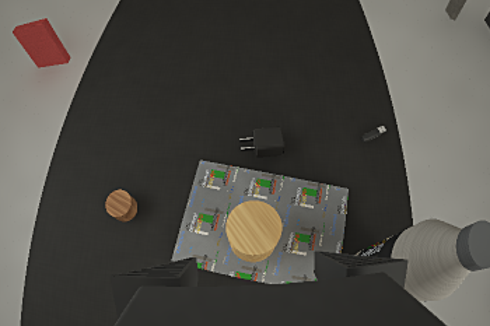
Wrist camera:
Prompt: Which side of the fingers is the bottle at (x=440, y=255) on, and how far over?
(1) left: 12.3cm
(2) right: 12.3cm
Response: (2)

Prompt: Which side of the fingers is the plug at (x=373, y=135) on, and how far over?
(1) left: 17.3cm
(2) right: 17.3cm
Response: (2)

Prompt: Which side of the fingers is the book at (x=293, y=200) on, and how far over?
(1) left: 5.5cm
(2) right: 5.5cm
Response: (2)

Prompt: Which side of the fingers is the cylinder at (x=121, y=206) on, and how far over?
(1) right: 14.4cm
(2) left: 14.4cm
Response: (2)

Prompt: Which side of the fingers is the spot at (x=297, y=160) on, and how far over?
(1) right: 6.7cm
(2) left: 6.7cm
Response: (1)

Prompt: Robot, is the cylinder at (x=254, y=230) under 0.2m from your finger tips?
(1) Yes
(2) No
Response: (1)

